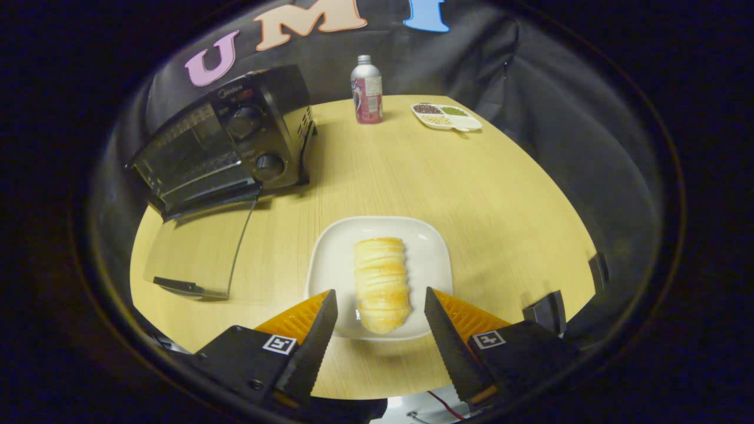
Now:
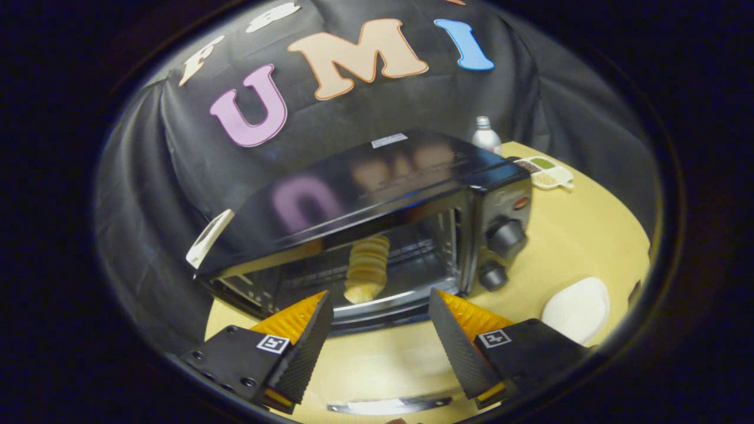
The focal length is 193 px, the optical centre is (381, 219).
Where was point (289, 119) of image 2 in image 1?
[234, 64]
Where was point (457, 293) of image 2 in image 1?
[250, 186]
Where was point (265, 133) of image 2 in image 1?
[215, 76]
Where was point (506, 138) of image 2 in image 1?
[438, 92]
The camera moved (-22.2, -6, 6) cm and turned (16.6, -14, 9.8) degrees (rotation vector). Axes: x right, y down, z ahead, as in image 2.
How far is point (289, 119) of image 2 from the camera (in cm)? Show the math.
Same point in image 1: (234, 64)
Lens distortion: too large to triangulate
Estimated depth ≈ 48.2 cm
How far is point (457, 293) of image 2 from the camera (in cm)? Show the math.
Same point in image 1: (250, 186)
Lens distortion: too large to triangulate
Estimated depth ≈ 21.0 cm
